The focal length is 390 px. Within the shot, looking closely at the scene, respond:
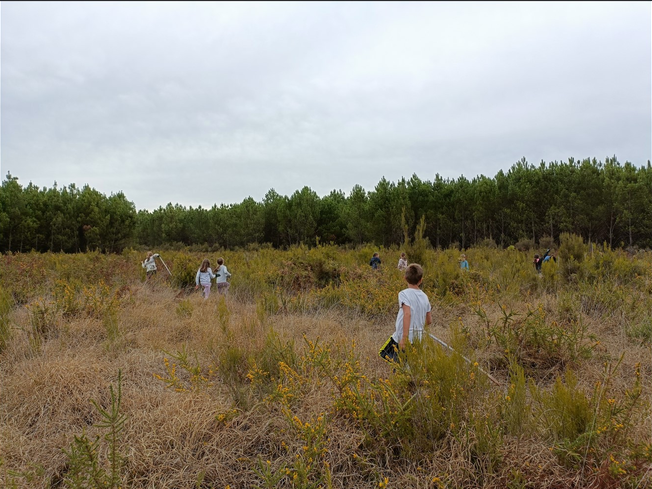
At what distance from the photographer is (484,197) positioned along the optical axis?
34.4 m

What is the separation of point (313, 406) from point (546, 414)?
191 centimetres

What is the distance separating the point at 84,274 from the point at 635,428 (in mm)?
11783

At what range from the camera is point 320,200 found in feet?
140

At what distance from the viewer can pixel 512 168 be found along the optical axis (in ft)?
119

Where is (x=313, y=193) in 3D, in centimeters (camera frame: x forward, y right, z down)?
(4269, -137, -568)

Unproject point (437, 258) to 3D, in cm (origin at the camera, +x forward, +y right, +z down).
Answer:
(1301, 375, 47)

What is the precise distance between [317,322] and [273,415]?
296 centimetres

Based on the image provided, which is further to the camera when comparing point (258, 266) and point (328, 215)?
point (328, 215)

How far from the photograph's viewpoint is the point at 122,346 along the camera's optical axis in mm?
5250

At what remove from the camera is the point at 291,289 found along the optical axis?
10648mm

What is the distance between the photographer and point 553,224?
31.6 m

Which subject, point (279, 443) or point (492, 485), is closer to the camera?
point (492, 485)

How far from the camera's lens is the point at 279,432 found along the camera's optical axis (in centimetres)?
324

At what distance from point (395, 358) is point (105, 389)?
312 centimetres

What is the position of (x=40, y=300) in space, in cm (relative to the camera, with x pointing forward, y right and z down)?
(656, -486, 95)

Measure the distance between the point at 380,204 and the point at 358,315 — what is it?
28.8 meters

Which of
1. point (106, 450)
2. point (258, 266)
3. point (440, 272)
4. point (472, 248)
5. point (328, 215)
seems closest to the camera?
point (106, 450)

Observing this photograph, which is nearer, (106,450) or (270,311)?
(106,450)

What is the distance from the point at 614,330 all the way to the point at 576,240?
586cm

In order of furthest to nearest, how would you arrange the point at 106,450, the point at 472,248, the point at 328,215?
the point at 328,215 > the point at 472,248 > the point at 106,450

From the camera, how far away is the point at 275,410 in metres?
3.58

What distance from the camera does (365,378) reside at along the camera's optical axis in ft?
11.1
